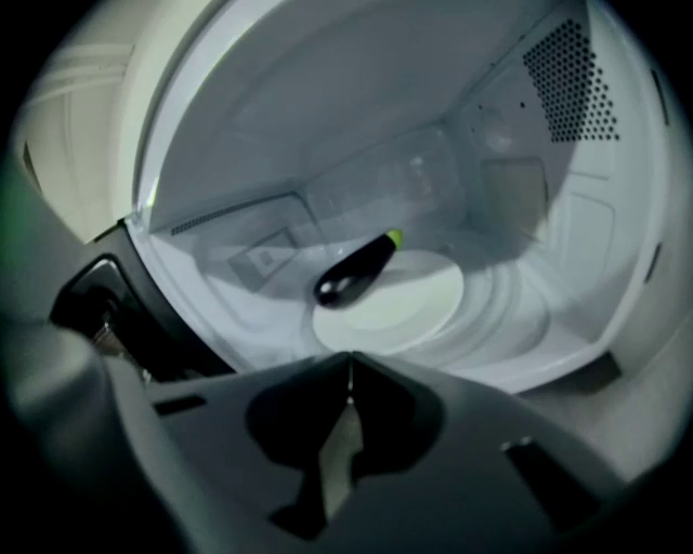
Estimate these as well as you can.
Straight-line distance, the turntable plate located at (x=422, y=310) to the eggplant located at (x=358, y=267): eight centimetres.
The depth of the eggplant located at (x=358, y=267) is eighteen centimetres.
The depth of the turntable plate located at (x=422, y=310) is thirteen centimetres.
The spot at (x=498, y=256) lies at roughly fourteen centimetres from the camera.
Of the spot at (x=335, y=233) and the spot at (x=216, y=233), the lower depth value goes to the spot at (x=216, y=233).
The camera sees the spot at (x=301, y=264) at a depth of twenty-eight centimetres.
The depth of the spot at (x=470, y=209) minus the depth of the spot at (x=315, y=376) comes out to fourteen centimetres.
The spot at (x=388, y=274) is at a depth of nineteen centimetres.
